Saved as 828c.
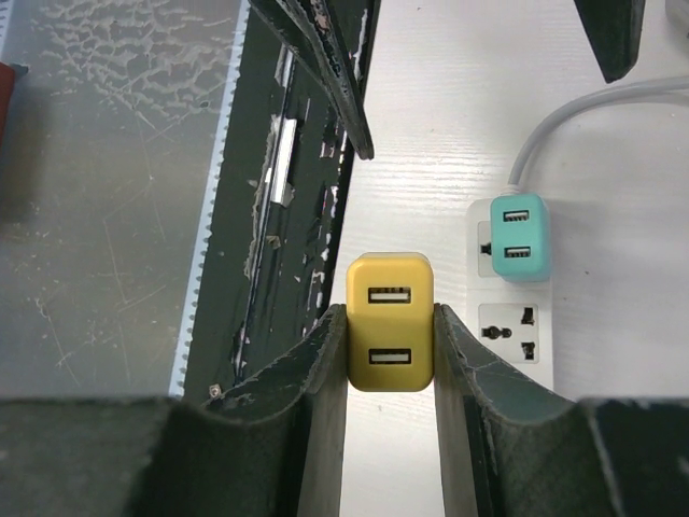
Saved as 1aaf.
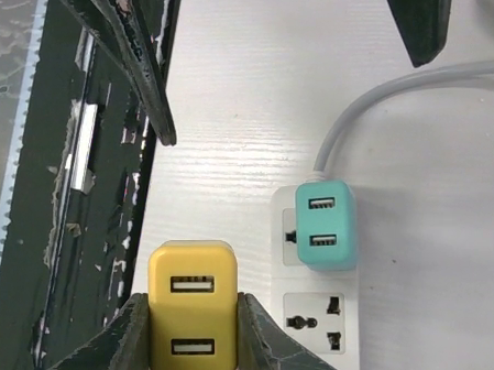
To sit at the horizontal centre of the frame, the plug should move left.
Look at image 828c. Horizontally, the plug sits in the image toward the right.
